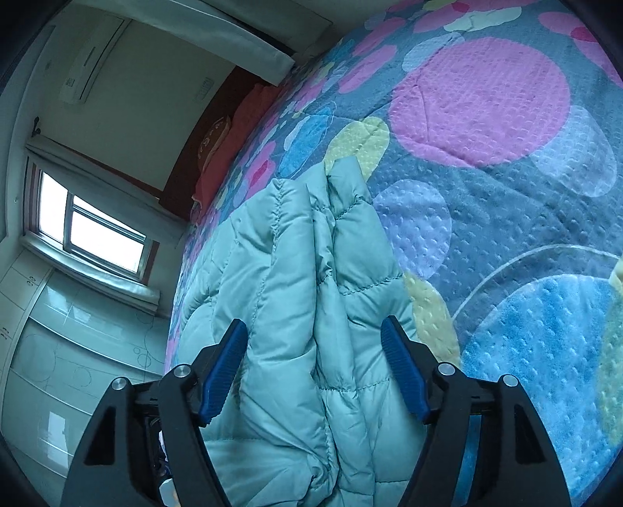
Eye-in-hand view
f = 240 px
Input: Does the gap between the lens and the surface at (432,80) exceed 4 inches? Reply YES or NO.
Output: YES
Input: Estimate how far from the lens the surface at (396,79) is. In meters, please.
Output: 0.196 meters
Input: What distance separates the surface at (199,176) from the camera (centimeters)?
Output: 159.3 centimeters
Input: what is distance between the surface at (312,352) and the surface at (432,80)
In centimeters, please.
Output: 23.5 centimeters
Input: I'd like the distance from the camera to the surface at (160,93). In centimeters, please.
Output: 117.8 centimeters
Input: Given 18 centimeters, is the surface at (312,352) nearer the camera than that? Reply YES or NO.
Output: YES
